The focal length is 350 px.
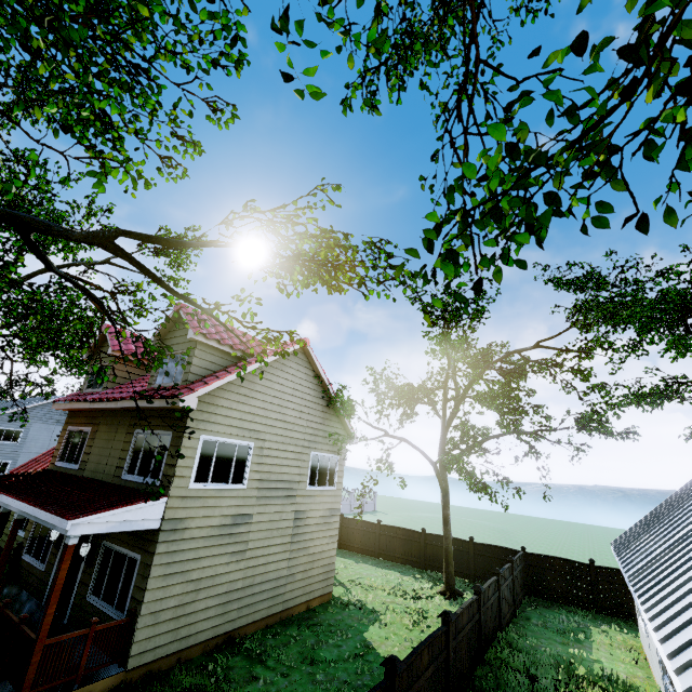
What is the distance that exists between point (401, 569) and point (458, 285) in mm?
20013

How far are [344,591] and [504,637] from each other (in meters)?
6.10

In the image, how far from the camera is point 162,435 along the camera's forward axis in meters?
9.78

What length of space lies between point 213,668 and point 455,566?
46.7 feet

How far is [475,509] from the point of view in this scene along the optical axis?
6906cm

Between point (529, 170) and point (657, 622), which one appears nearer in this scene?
point (529, 170)

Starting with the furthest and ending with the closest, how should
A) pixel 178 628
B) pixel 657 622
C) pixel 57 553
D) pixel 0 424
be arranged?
pixel 0 424, pixel 57 553, pixel 178 628, pixel 657 622

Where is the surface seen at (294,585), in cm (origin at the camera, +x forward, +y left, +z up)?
(1206, 179, -835)

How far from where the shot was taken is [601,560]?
29250 millimetres

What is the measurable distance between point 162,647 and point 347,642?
5.22 metres

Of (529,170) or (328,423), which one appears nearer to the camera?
(529,170)

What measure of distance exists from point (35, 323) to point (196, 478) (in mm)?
18557

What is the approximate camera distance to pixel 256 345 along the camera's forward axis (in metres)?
13.2

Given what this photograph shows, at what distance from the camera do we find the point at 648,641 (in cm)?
1033

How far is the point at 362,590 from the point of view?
15023 mm

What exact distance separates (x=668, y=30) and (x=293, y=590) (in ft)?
48.6

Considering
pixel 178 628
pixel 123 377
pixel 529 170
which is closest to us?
pixel 529 170

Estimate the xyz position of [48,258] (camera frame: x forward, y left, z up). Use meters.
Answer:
(5.71, 4.91, 1.44)

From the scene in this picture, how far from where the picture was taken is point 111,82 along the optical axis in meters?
7.56

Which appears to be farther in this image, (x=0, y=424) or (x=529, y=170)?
(x=0, y=424)

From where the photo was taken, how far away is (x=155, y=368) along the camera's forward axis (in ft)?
26.5

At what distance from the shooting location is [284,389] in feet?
41.5

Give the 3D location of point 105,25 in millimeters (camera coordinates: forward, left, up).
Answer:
(7102, 4938, 6580)
